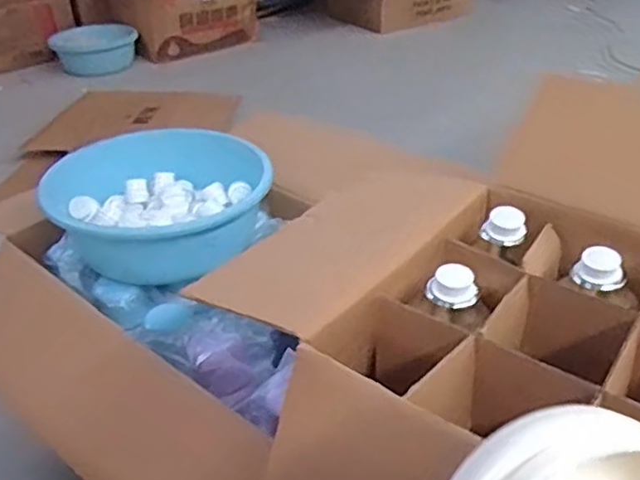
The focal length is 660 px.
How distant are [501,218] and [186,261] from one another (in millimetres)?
534

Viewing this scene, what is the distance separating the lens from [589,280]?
67.2 centimetres

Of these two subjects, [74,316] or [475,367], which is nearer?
[475,367]

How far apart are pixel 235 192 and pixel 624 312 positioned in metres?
0.698

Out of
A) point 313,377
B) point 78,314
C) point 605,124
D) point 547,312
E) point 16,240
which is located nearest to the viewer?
point 313,377

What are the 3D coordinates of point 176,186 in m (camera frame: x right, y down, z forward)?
(-0.251, -0.092, 1.161)

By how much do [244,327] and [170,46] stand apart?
80.66 inches

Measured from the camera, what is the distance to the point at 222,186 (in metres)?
1.168

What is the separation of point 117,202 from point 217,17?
1.819 m

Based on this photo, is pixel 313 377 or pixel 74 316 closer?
pixel 313 377

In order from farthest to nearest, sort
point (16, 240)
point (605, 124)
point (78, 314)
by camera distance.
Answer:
point (16, 240), point (78, 314), point (605, 124)

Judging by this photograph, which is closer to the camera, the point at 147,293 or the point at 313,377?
the point at 313,377

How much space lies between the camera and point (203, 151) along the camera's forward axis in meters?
1.244

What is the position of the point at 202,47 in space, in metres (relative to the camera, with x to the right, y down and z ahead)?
(-0.497, -0.815, 2.839)

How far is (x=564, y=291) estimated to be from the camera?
25.92 inches

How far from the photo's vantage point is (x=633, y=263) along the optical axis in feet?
2.383

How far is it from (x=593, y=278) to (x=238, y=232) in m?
0.589

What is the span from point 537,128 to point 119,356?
66.5 centimetres

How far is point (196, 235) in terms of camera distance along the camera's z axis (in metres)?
1.030

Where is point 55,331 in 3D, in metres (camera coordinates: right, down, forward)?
(-0.405, 0.141, 1.021)

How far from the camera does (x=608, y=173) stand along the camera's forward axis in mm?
758

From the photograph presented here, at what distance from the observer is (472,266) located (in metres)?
0.703

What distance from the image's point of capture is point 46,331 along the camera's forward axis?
1.035 m
